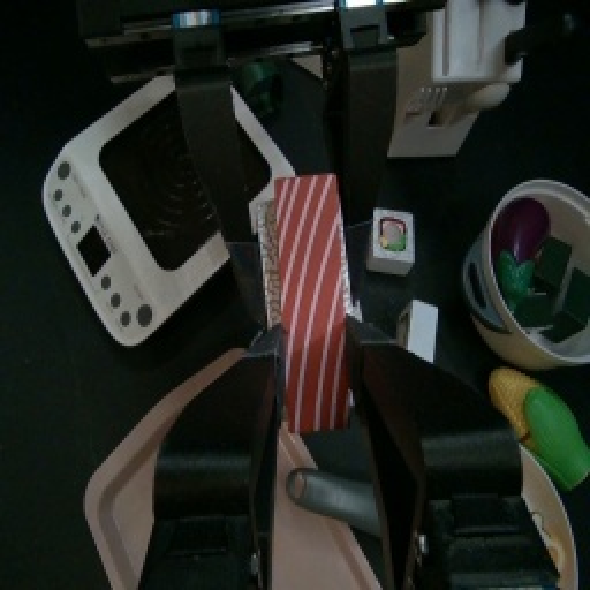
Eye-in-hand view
In this image, the depth of the spot at pixel (572, 383) is roughly 33 cm.
The distance between the camera and the spot at pixel (505, 19) comes out to 28 cm.
The real-world distance between the spot at pixel (100, 162) and the spot at pixel (254, 81) is approximately 15 cm.
Looking through the camera, the spot at pixel (492, 132) is about 40 cm away.
Seen from the camera, of the spot at pixel (535, 309) and the spot at pixel (254, 81) the further one is the spot at pixel (254, 81).
The camera sees the spot at pixel (464, 93) at a depth of 30 cm.
The actual distance between the spot at pixel (572, 383) and the spot at pixel (505, 19) is close to 24 cm.
